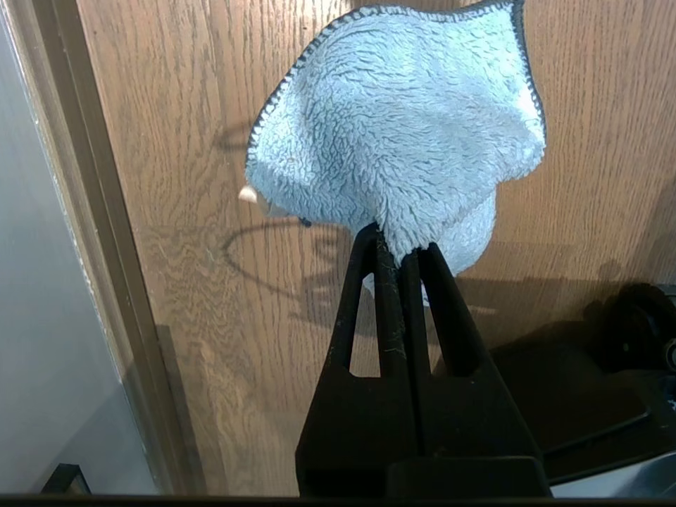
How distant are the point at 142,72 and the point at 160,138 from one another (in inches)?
2.46

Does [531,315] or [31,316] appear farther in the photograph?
[531,315]

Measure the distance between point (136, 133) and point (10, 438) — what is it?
0.293m

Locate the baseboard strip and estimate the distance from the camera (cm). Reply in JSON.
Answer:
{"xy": [106, 246], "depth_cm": 48.1}

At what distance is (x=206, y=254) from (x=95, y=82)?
204mm

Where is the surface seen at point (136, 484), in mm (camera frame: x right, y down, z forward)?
(-269, 311, 617)

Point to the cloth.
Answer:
[395,133]

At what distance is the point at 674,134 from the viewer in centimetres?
43.8

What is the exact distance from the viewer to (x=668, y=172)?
0.457 meters

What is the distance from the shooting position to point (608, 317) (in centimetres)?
53.5

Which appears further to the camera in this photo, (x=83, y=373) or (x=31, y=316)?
(x=83, y=373)

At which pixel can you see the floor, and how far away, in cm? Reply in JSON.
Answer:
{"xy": [608, 141], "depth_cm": 44.6}

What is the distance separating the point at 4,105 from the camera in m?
0.356

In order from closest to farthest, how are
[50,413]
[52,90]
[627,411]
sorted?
[627,411]
[52,90]
[50,413]

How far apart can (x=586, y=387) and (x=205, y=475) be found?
0.626 metres

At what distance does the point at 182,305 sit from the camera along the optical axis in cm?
58.0

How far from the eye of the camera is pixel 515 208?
0.488 meters

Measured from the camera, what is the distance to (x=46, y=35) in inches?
14.87

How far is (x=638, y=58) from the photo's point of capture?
0.407 meters

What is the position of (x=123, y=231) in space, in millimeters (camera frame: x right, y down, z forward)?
(-232, -24, 508)
